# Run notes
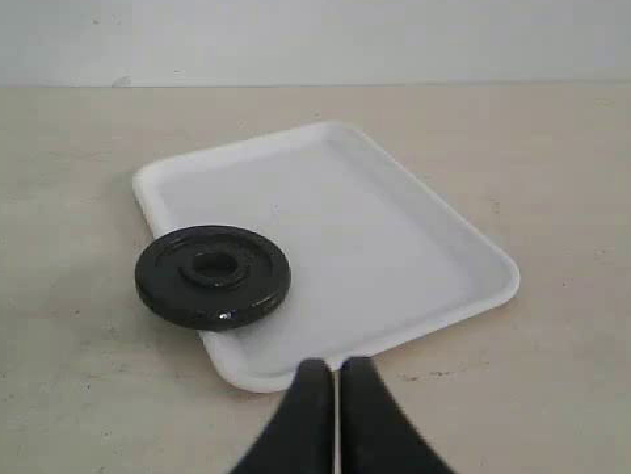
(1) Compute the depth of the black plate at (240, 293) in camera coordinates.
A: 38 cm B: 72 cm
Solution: A: 38 cm
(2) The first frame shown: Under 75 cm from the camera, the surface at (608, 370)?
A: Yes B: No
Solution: A: Yes
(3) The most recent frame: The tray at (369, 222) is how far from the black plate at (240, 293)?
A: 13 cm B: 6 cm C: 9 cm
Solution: A: 13 cm
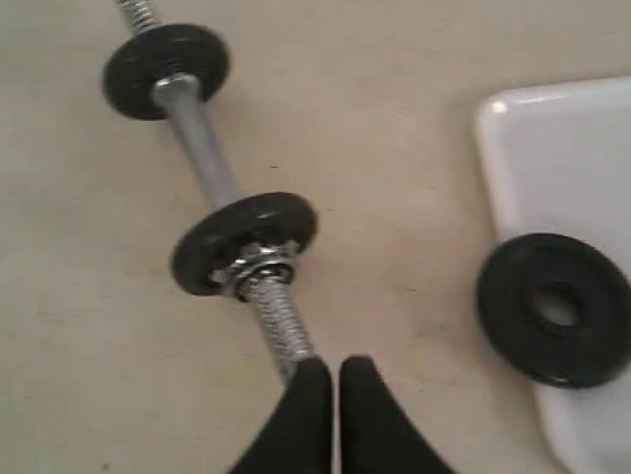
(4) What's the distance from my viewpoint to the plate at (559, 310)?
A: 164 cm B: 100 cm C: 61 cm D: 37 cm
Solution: D: 37 cm
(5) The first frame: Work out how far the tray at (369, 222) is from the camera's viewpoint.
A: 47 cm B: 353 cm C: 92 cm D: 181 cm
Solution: A: 47 cm
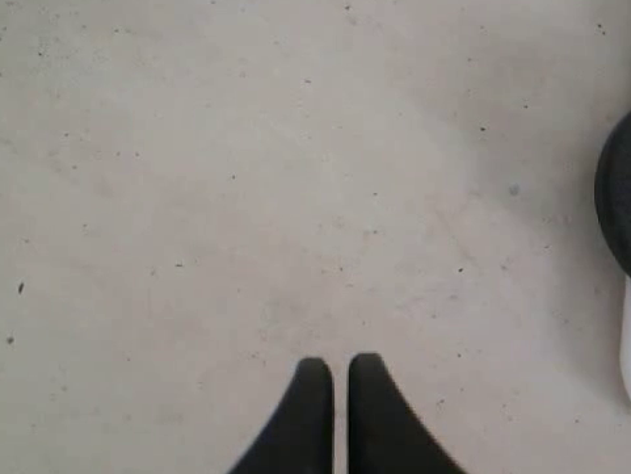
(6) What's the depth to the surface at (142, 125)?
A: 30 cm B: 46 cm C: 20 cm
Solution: A: 30 cm
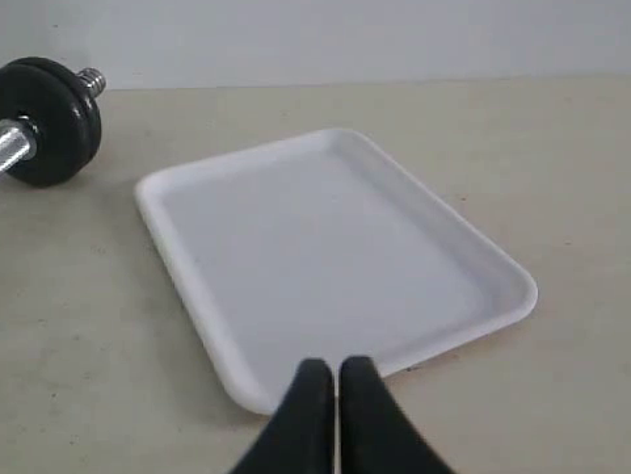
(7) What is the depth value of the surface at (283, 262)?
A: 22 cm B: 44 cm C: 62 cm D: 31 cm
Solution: B: 44 cm
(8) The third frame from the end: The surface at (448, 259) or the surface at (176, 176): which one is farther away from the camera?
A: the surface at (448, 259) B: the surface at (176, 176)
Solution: B: the surface at (176, 176)
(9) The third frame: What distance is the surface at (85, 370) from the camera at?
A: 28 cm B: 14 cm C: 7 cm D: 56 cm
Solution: A: 28 cm
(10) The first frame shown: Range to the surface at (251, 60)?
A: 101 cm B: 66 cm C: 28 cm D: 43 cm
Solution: B: 66 cm
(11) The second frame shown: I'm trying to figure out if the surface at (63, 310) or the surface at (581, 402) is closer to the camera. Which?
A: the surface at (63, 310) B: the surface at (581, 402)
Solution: B: the surface at (581, 402)
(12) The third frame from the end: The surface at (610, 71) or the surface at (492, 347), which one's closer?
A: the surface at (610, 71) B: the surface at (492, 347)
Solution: B: the surface at (492, 347)
